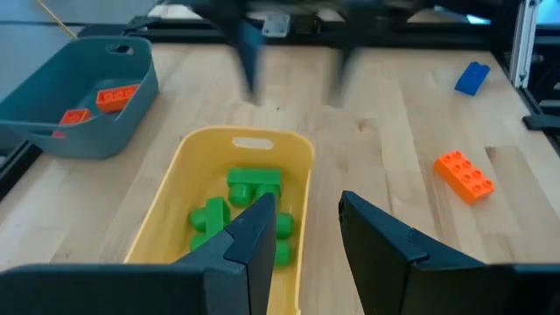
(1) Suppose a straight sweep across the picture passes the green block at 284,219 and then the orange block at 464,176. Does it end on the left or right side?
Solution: right
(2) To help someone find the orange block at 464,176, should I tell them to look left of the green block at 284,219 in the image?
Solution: no
